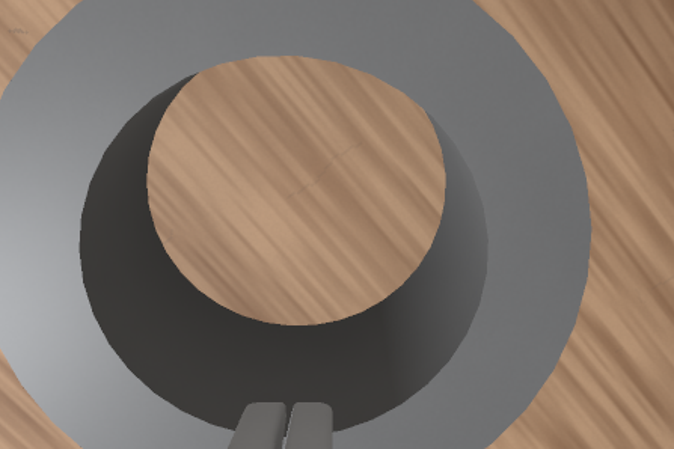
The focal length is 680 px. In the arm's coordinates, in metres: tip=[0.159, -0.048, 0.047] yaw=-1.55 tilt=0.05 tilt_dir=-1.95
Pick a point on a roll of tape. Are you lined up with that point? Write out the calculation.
Roll of tape: at (202, 359)
Where the gripper would land: (306, 229)
Offset right in the image ≈ -0.022 m
Offset up in the image ≈ -0.022 m
Image right, in the arm's axes = (cos(yaw), sin(yaw)) = (cos(-1.55), sin(-1.55)) = (0.021, -1.000)
Image up, in the arm's axes = (-sin(yaw), cos(yaw)) = (1.000, 0.021)
Move = offset right × image right + offset up × image up = -0.022 × (0.021, -1.000) + (-0.022) × (1.000, 0.021) = (-0.022, 0.022) m
New position = tip + move = (0.159, -0.048) + (-0.022, 0.022) = (0.137, -0.026) m
Distance to move = √((-0.022)² + 0.022²) = 0.031 m
Lined up (within 0.02 m)? 0.031 ≥ 0.02, so no
